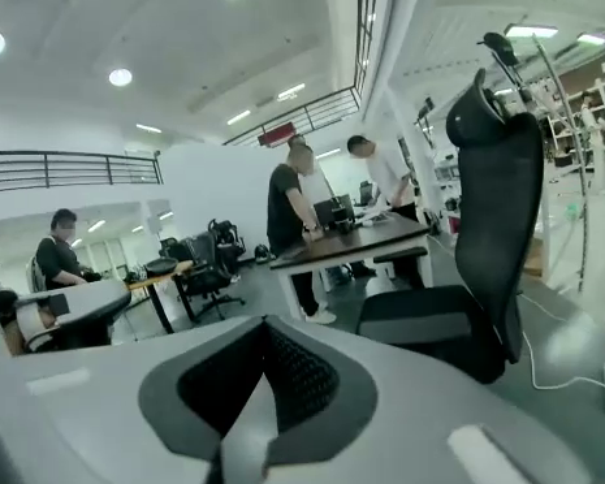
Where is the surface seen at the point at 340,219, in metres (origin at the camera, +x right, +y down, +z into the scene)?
(0.238, -0.141, 1.233)

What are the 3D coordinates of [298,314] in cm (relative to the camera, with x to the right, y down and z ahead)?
(-1.5, 38.8, 103.7)

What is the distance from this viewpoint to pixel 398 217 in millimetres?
1148

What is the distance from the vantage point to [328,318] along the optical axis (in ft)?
5.084

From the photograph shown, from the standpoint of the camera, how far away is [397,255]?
0.836 metres

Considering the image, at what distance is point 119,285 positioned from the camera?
12.7 cm

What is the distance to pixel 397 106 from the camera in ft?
7.233

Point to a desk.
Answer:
(358, 238)

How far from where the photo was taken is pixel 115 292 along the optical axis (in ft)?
0.393

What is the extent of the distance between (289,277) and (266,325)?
91.0cm

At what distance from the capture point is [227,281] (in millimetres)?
2098

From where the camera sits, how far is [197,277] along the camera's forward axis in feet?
6.659
